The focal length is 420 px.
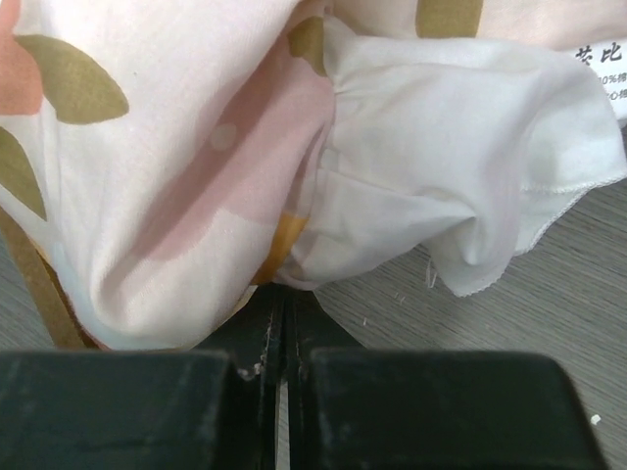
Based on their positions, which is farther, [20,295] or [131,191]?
[20,295]

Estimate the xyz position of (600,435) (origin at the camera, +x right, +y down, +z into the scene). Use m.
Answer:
(0.132, 0.093, 0.200)

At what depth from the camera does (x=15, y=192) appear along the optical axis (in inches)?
4.17

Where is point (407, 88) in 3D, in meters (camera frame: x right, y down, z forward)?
(0.018, -0.029, 0.084)

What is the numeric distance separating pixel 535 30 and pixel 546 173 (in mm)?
34

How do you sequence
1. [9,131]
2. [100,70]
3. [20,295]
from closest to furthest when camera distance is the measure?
1. [100,70]
2. [9,131]
3. [20,295]

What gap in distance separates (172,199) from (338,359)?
0.054m

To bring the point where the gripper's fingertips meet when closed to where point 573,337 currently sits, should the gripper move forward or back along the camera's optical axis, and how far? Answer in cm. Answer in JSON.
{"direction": "forward", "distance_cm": 5.9}

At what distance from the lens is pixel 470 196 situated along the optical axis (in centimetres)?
8.0

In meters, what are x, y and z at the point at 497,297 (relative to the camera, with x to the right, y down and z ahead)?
(0.092, 0.031, 0.216)

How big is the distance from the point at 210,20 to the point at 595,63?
10.0cm

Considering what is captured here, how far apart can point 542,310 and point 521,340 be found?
0.018 meters

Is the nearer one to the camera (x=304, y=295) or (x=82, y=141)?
(x=82, y=141)

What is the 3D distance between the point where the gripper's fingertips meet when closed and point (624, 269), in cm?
17.2

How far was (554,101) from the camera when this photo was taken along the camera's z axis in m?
0.094

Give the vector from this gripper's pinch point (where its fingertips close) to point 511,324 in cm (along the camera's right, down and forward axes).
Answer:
(10.8, 2.7, 6.4)

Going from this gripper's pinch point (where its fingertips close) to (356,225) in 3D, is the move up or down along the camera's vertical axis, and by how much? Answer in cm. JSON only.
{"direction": "up", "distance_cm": 1.9}

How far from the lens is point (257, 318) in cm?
9.9

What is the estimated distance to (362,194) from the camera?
0.083 meters

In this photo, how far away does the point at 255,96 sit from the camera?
0.082 metres

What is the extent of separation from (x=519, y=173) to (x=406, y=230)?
30 mm

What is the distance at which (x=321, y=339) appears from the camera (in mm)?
87

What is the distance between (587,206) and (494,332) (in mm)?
79

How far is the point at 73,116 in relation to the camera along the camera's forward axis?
2.92 inches

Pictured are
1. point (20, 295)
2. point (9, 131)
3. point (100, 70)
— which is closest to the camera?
point (100, 70)

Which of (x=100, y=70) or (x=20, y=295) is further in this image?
(x=20, y=295)

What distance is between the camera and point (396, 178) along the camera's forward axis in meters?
0.082
